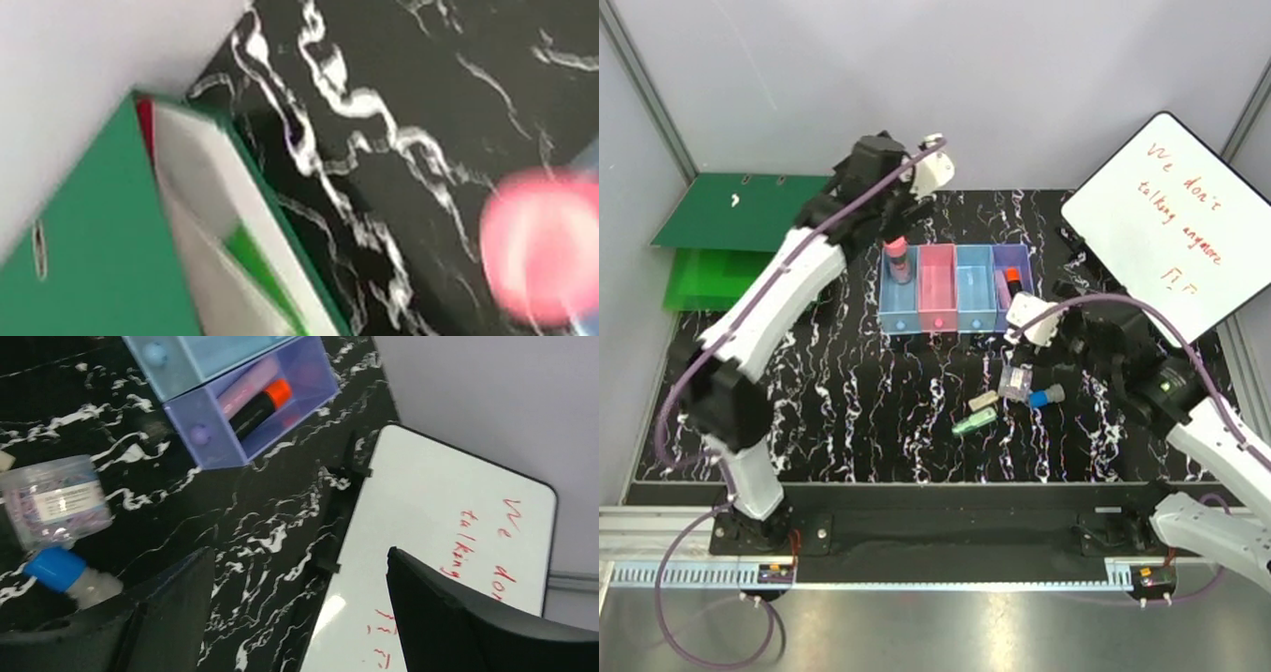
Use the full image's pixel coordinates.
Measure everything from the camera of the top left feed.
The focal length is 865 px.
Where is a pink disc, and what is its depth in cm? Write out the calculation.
Pixel: (562, 246)
Edges: (555, 174), (572, 321)
Span in pixels = sqrt((572 - 555)**2 + (321 - 174)**2) = 148 px
Physical span ~ 4.5 cm
Distance from the camera = focal length * physical span / span in pixels = 865 * 4.5 / 148 = 26.3 cm
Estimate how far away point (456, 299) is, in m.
0.427
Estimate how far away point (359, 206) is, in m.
0.467
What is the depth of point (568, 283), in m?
0.257
